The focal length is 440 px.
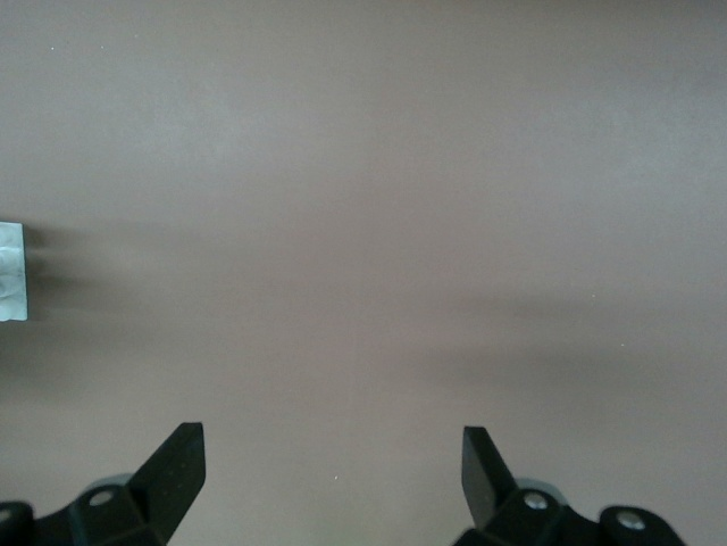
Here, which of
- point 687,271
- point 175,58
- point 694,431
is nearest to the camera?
point 175,58

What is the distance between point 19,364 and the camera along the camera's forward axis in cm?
59.0

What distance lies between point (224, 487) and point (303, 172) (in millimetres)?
452

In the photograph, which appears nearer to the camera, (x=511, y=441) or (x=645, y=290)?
(x=645, y=290)

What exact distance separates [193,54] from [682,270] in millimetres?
658

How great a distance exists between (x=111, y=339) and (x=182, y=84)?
0.341m

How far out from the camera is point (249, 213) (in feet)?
1.801

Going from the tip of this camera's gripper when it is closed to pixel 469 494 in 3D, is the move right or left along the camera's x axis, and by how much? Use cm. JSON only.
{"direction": "right", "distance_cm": 4.5}

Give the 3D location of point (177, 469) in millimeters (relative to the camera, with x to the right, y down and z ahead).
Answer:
(-56, 58, 130)

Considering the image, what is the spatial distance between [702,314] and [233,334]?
61.1 cm

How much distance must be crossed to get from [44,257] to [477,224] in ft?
1.824

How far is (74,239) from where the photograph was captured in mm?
558

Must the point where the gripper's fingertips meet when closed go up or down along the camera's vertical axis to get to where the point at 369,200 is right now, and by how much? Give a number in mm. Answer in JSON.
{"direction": "up", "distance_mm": 151}

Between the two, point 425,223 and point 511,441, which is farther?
point 511,441

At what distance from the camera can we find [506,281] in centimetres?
56.0

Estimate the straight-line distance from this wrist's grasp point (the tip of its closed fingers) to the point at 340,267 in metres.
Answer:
0.402

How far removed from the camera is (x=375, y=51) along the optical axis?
0.512m

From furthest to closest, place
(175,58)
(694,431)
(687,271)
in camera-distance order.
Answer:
(694,431), (687,271), (175,58)

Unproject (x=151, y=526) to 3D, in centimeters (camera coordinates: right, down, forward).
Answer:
(-6.0, 7.0, 12.1)

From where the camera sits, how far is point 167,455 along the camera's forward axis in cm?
13.2

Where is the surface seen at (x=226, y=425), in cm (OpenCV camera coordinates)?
(-19.2, 20.8, 60.2)

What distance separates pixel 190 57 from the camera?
20.33 inches

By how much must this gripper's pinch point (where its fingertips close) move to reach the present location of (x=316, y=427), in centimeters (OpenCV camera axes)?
(-5.8, 14.9, 43.7)

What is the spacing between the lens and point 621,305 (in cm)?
56.3

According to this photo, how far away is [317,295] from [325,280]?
0.022 m

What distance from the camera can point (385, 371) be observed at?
0.584m

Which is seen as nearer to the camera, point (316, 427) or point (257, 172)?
point (257, 172)
